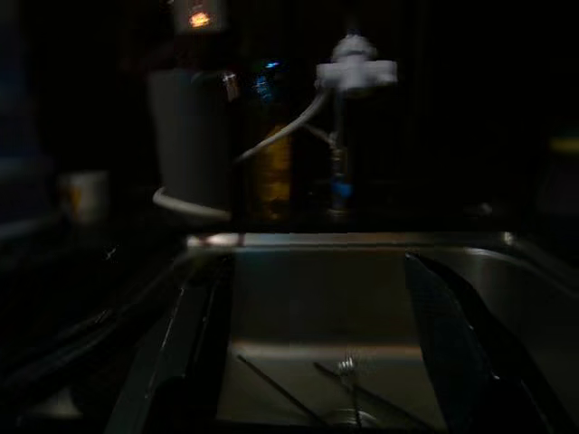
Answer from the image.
Answer this for the image: pixel (x=350, y=405) closer to the camera than pixel (x=421, y=296)? (Y/N)

N.

From the camera's point of view, is pixel (x=412, y=259) or pixel (x=167, y=136) farther away?

Pixel (x=167, y=136).

quick check: pixel (x=495, y=214) or pixel (x=427, y=263) closer to cam?

Pixel (x=427, y=263).

